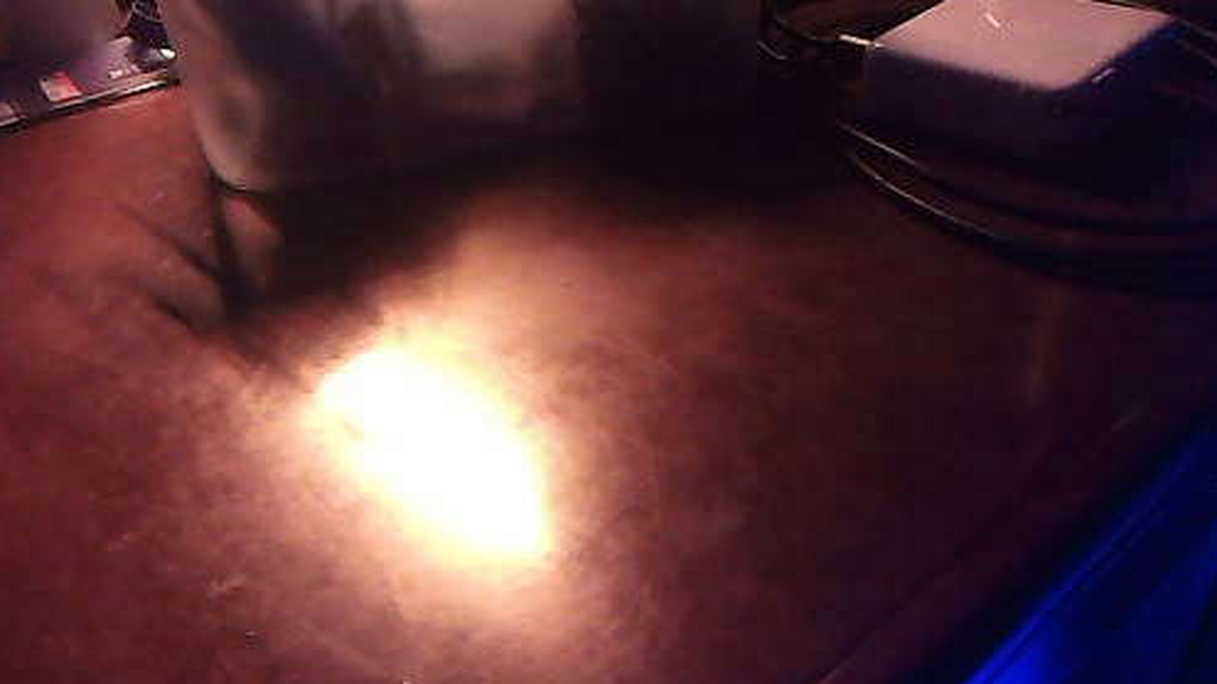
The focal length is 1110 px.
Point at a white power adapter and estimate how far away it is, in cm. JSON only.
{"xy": [1016, 72], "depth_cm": 36.6}
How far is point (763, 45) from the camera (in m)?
0.45
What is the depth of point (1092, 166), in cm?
36.5
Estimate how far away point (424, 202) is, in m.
0.40
